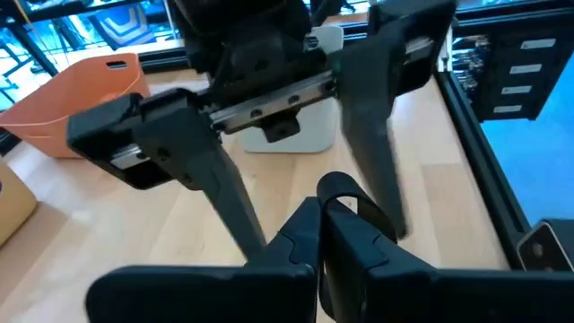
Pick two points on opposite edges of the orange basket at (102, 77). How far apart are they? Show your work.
Physical size: about 20.8 cm
Edge pixels: (28, 143), (139, 65)
Size in pixels = sqrt((139 - 28)^2 + (143 - 65)^2) = 136 px
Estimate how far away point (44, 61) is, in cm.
254.6
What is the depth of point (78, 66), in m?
0.530
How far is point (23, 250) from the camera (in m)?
0.337
